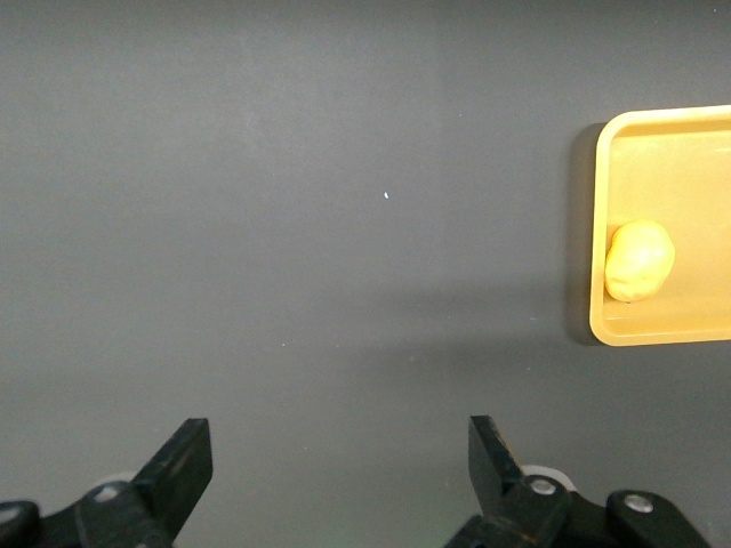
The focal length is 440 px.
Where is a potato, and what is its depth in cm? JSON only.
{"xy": [639, 260], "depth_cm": 47.2}
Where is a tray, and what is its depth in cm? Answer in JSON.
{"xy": [687, 160], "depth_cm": 49.9}
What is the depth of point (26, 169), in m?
0.505
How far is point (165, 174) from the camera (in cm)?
50.6
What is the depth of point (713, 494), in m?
0.590
